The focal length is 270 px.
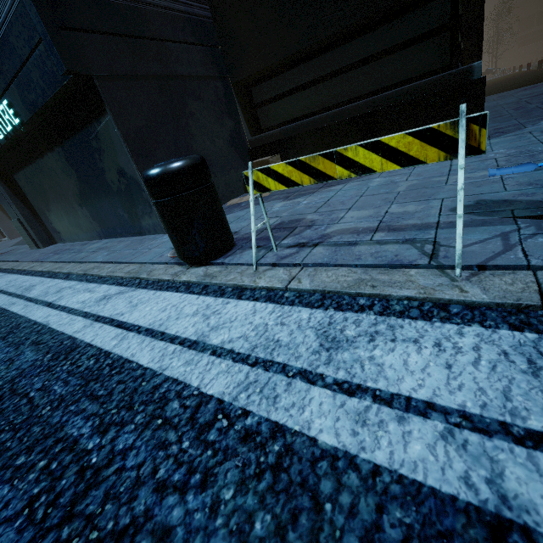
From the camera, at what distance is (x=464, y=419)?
833 mm

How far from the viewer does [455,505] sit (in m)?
0.67

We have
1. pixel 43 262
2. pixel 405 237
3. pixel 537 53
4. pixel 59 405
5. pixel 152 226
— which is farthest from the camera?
pixel 537 53

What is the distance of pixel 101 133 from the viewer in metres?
3.94

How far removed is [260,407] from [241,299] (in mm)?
947

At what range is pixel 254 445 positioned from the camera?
3.10 feet

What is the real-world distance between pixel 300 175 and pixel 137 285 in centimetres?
201

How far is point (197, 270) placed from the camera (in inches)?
101

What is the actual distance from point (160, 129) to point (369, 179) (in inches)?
128

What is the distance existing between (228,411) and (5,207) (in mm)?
9285

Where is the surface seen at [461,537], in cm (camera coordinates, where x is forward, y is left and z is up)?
(62, -44, -61)

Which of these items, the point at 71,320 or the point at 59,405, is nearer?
the point at 59,405

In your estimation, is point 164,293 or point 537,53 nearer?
point 164,293

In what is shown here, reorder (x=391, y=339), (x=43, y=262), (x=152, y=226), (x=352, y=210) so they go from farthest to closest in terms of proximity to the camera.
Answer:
1. (x=43, y=262)
2. (x=152, y=226)
3. (x=352, y=210)
4. (x=391, y=339)

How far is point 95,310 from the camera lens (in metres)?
2.46

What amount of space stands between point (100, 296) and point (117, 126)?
2432mm

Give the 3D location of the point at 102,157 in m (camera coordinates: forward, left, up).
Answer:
(4.22, 2.63, 1.77)

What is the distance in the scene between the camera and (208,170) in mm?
2465

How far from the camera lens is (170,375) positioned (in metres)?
1.39

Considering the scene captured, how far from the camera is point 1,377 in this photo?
185 cm

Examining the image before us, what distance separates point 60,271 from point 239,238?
3.18 meters

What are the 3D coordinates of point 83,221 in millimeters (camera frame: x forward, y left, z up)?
(5703, 3948, 1043)
